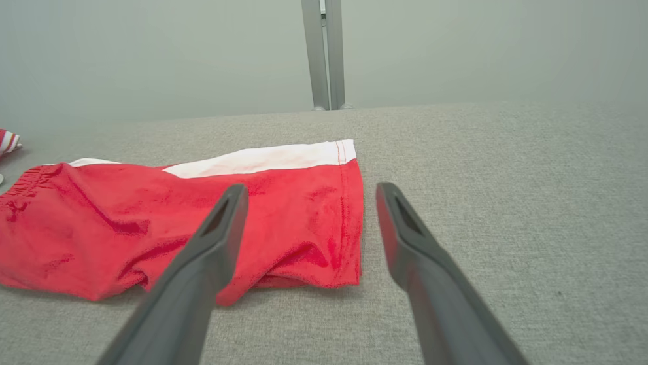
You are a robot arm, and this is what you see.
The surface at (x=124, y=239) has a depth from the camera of 23.2 cm.
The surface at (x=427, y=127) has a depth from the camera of 38.1 cm.
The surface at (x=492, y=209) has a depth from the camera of 26.5 cm.
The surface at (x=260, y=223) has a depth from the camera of 25.0 cm.
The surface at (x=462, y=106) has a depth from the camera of 43.8 cm.
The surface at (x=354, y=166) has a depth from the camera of 29.5 cm.
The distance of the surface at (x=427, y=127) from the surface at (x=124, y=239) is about 32.6 cm.
